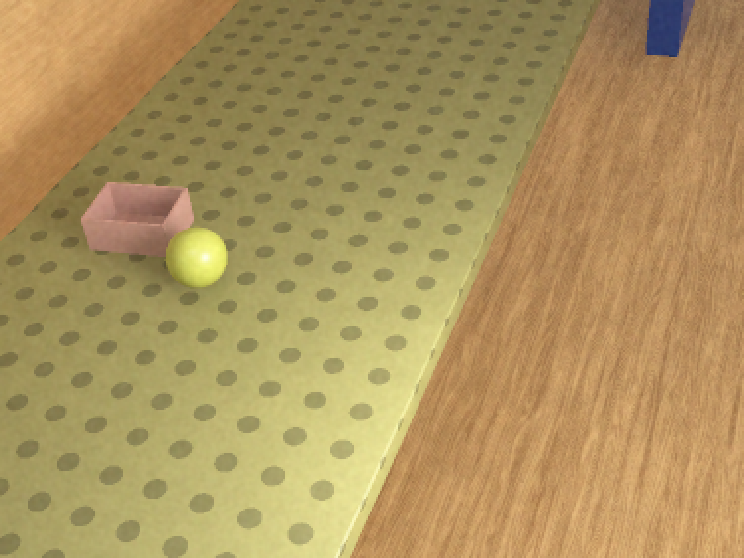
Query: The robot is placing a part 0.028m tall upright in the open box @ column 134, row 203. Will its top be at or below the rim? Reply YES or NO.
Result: YES
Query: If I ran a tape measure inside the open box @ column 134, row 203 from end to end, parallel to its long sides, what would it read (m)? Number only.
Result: 0.099
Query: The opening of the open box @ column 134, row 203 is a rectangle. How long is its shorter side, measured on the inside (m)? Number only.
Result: 0.068
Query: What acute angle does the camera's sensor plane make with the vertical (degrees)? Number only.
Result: 41
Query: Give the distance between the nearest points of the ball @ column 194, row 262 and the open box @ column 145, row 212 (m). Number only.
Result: 0.026
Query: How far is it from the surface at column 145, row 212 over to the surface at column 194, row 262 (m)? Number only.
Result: 0.184
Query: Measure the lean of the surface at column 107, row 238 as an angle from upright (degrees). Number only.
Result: 0
